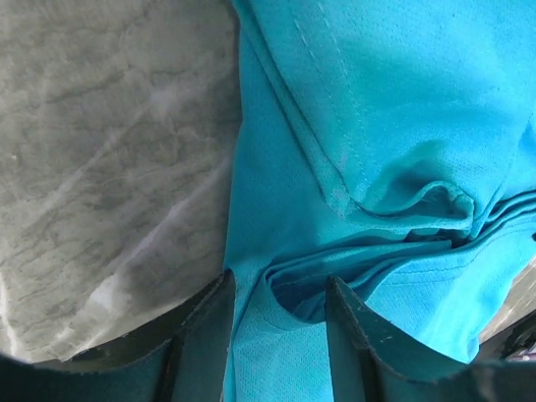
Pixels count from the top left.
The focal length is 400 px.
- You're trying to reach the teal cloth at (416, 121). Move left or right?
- Right
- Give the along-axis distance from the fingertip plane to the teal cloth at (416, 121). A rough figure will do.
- 0.03 m
